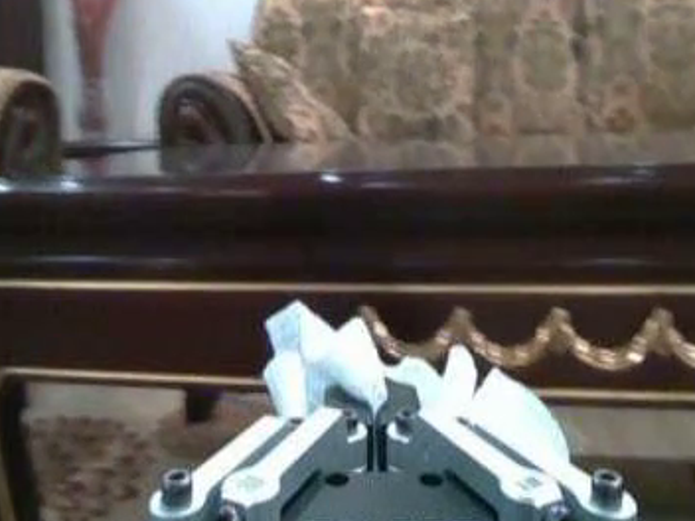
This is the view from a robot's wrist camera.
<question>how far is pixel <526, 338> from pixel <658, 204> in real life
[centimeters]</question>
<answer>About 17.8 cm.</answer>
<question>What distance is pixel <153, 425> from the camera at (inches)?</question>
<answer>About 61.6 in.</answer>
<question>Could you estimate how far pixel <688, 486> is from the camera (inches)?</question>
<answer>About 48.9 in.</answer>
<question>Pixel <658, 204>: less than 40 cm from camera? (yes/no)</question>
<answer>No.</answer>
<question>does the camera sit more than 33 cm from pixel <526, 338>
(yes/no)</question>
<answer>Yes.</answer>
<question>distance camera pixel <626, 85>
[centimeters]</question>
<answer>About 223.7 cm.</answer>
